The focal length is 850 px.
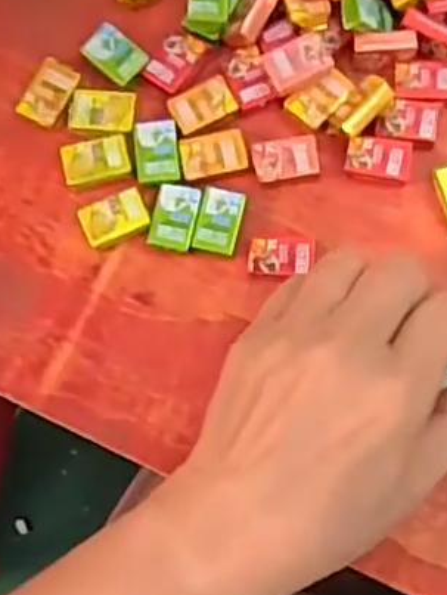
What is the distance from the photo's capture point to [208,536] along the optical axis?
260 mm

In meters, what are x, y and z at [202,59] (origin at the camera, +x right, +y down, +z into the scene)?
(-0.008, -0.096, 0.349)

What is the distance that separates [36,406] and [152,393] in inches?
1.76

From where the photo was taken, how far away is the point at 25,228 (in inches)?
13.68

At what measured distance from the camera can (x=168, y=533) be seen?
0.878 ft

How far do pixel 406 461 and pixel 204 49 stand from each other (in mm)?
187

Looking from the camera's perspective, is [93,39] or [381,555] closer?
[381,555]

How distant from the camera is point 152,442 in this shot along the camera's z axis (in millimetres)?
326

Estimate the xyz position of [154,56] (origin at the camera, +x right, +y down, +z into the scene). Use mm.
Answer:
(-28, -98, 350)

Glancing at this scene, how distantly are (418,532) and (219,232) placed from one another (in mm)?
138

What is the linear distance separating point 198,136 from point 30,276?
0.286 feet

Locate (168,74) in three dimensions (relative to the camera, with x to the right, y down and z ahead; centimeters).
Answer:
(-2.2, -9.0, 34.8)

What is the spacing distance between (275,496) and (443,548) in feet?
0.301

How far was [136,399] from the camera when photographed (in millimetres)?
332

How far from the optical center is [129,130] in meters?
0.345

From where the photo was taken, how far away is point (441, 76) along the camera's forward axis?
34.1cm

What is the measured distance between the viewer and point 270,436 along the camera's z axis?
262mm

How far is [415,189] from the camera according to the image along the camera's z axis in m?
0.338

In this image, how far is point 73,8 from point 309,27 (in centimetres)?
9.9
